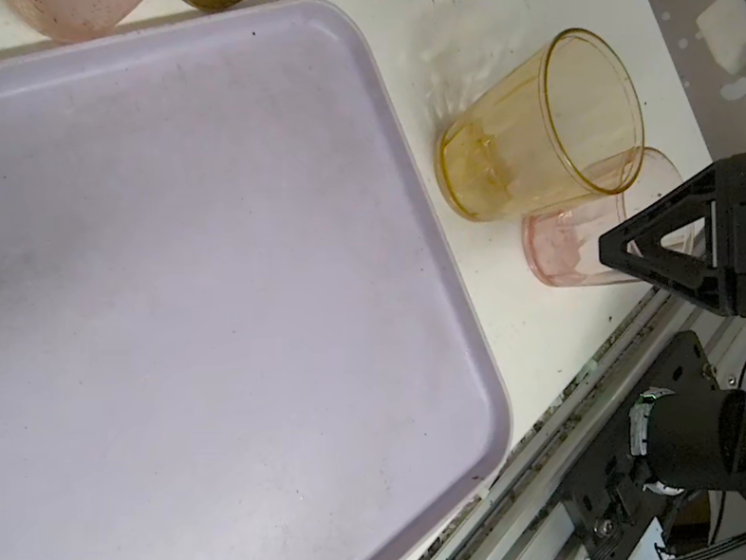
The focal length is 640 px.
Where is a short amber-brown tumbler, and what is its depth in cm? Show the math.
Pixel: (543, 145)
Endpoints: (497, 83), (585, 196)
Apparent size = √((585 − 497)² + (196 − 83)²) = 143 px
Real size ≈ 7.1 cm
Depth = focal length × real size ÷ apparent size = 640 × 7.1 ÷ 143 = 31.8 cm
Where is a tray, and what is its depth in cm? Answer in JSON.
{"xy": [132, 402], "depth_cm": 27.9}
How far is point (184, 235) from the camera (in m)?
0.301
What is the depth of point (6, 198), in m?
0.261
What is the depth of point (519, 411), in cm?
40.9
